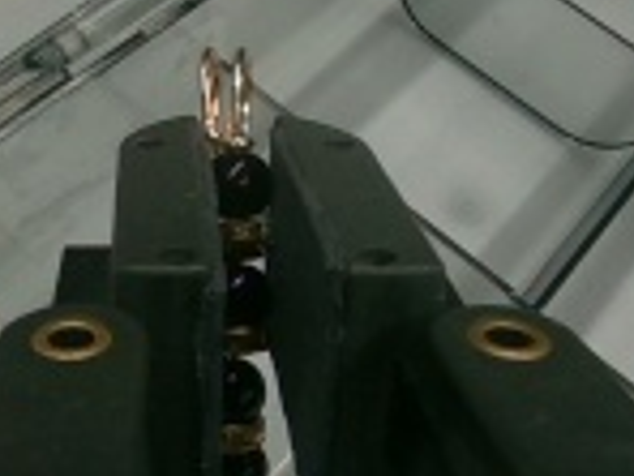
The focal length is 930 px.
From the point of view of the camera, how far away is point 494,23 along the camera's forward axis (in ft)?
0.599

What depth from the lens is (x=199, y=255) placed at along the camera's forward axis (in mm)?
84

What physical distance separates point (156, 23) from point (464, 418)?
0.236 ft

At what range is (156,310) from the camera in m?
0.082

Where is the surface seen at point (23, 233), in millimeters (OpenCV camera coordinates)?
(-42, -1, 128)

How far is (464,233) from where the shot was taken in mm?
170

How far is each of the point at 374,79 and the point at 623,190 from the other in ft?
0.161

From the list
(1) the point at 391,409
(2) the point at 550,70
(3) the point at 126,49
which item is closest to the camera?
(1) the point at 391,409

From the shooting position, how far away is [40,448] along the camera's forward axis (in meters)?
0.061

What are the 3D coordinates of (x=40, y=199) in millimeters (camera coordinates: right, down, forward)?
(-39, -5, 127)

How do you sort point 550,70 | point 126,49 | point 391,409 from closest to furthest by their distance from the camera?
point 391,409 → point 126,49 → point 550,70

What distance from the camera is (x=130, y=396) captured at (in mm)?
68

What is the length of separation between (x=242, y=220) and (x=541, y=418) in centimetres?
5.0

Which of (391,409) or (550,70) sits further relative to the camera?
(550,70)

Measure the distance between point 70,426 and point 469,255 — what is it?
0.365 feet

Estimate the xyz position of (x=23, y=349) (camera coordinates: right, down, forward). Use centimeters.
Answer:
(-2.3, 0.9, 7.1)

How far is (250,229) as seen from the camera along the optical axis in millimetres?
110

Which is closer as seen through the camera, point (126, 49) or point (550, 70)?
point (126, 49)

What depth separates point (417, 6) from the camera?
0.191 metres

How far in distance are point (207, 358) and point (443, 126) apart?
0.360 ft

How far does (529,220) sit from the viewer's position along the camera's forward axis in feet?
0.570

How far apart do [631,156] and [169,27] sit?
9.5 cm
